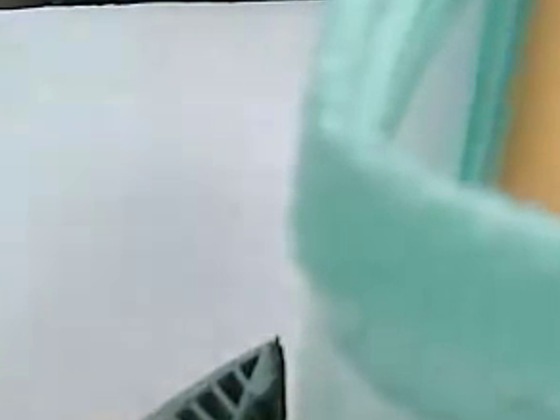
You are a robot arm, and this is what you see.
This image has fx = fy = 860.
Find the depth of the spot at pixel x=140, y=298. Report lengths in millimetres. approx. 330mm
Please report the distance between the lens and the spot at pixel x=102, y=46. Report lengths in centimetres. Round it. approx. 47cm
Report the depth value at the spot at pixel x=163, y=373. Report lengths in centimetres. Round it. approx. 30cm
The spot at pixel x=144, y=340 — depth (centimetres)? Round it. approx. 32cm
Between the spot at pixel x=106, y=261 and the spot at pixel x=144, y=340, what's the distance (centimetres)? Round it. approx. 5cm
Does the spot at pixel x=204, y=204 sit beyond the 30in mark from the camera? no
